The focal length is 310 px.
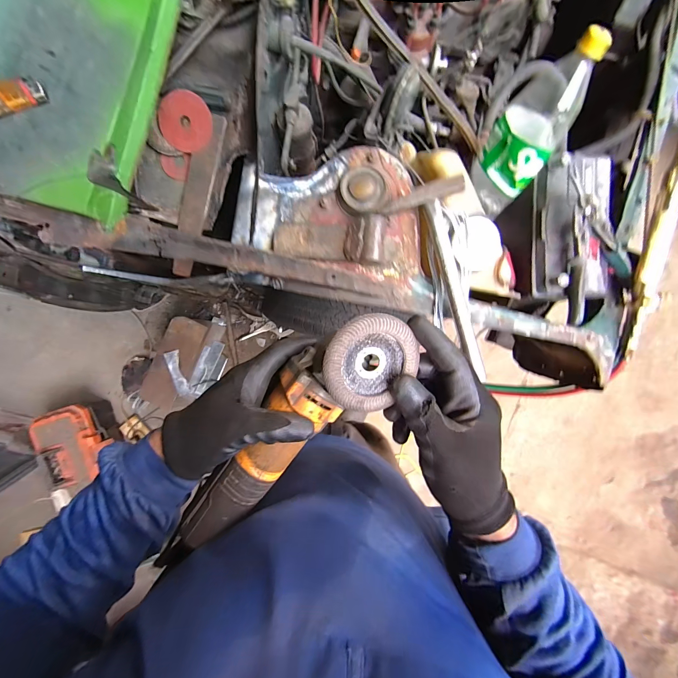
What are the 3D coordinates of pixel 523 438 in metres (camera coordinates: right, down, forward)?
(0.894, 0.481, 1.510)

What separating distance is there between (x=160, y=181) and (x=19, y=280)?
27.8 cm

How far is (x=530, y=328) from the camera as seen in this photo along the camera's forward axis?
0.486 metres

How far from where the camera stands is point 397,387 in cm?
25.6

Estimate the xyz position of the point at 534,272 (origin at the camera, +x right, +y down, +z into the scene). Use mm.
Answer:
(330, -112, 524)

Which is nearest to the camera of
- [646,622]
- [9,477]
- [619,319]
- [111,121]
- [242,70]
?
[111,121]

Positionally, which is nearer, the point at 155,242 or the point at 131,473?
the point at 131,473

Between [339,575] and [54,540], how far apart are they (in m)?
0.242

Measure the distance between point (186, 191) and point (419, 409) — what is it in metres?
0.490

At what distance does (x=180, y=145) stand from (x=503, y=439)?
165.5cm

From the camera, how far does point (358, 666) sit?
18.5 cm

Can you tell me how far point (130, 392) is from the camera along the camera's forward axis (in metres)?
1.333

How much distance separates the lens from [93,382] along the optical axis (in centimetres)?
132.6

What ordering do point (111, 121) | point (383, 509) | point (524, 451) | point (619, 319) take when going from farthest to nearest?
1. point (524, 451)
2. point (619, 319)
3. point (111, 121)
4. point (383, 509)

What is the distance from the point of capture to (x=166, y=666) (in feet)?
0.558

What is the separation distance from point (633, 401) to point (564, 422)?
1.021ft

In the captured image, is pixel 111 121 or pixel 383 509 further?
pixel 111 121

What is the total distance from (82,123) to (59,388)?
1.394 meters

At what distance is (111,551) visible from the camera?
0.272m

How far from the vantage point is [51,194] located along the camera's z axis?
1.179 feet

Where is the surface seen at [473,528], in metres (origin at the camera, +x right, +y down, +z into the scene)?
(0.113, 0.160, 0.263)

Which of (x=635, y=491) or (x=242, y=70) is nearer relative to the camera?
(x=242, y=70)

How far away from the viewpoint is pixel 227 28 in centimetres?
44.0
